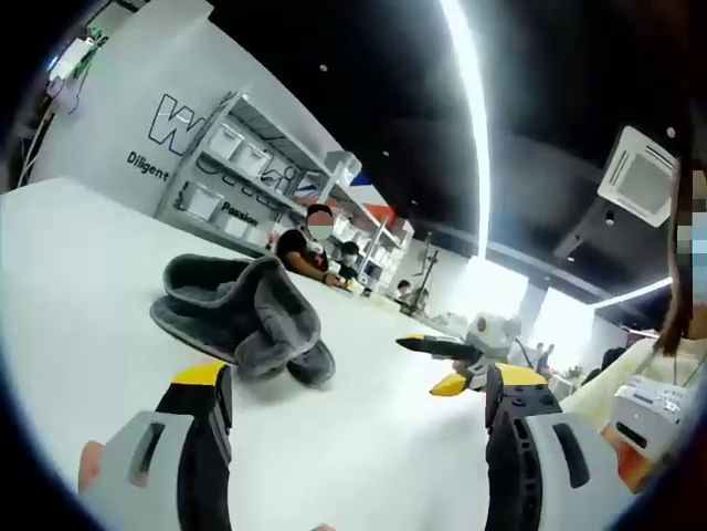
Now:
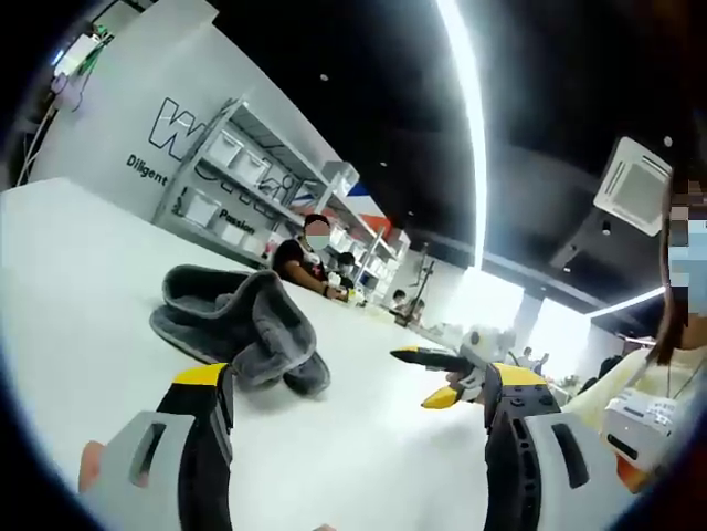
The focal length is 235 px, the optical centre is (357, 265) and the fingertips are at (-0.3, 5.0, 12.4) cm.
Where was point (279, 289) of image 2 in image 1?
[282, 275]
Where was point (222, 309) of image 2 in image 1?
[223, 297]
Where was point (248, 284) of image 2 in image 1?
[249, 272]
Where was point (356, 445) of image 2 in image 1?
[361, 437]
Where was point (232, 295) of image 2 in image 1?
[234, 283]
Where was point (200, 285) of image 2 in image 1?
[201, 275]
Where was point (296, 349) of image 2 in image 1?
[299, 336]
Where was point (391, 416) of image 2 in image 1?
[397, 406]
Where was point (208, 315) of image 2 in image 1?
[208, 304]
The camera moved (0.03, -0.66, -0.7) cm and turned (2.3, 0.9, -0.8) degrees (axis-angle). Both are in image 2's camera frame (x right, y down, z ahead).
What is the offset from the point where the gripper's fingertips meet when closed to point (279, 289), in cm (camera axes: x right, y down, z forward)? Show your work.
Match in image 1: (282, 275)
Lens distortion: small
Corrected for the turn = (282, 275) rotated by (-2.3, -0.9, 0.8) degrees = (278, 283)
Parallax in y = 283 − 289 = -6 px, too small to triangulate
Estimated depth ≈ 25.7 cm
Right of the camera ≈ -9.0 cm
Down from the camera ≈ 2.7 cm
Offset = (right, down, depth) − fingertips = (-9.0, 2.7, 25.7) − (-0.3, 5.0, 12.4) = (-8.7, -2.3, 13.3) cm
Between the fingers? no
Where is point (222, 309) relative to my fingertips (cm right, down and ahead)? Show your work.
Match in image 1: (223, 297)
Lens distortion: too large to triangulate
Estimated depth ≈ 22.8 cm
Right of the camera ≈ -15.1 cm
Down from the camera ≈ 4.9 cm
Offset = (right, down, depth) − fingertips = (-15.1, 4.9, 22.8) − (-0.3, 5.0, 12.4) = (-14.8, -0.1, 10.4) cm
Between the fingers? no
